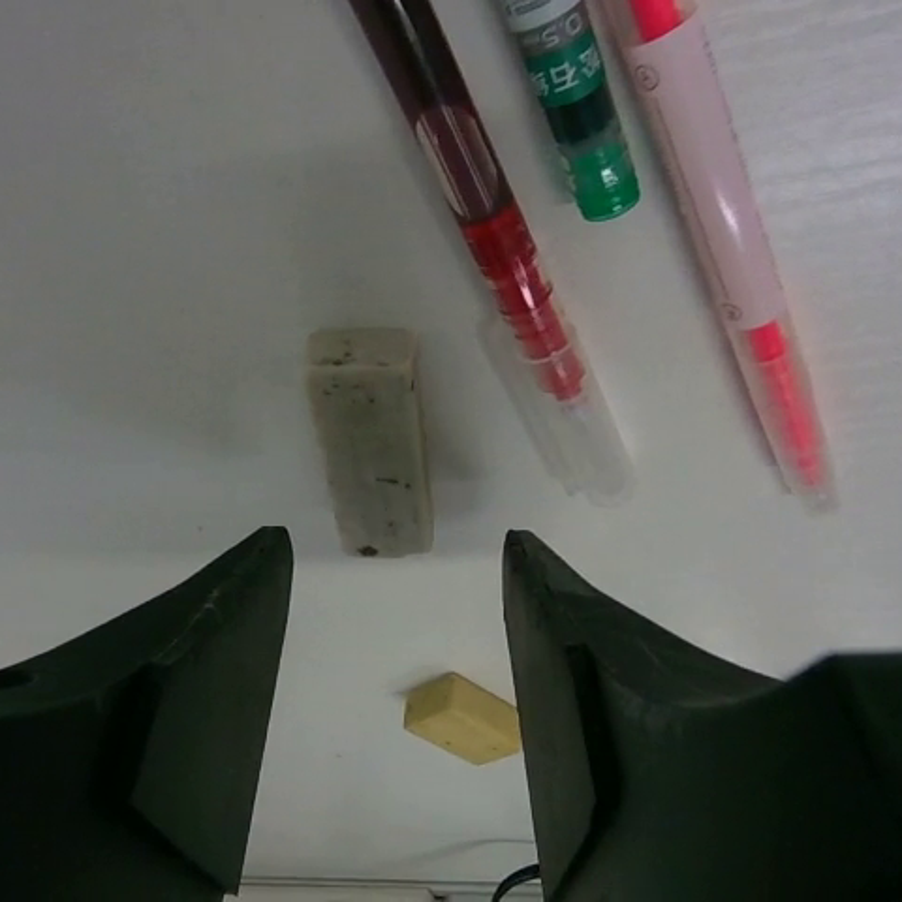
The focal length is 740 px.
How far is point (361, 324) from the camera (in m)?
0.133
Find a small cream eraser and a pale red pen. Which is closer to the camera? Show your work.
Small cream eraser: at (365, 395), depth ~ 13.3 cm
Pale red pen: at (666, 47), depth ~ 9.2 cm
Compare the depths: 9.2 < 13.3
Closer to the camera: pale red pen
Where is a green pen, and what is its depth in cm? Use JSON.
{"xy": [564, 98], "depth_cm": 9.7}
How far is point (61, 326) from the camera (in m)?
0.141
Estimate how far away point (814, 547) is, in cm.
16.2
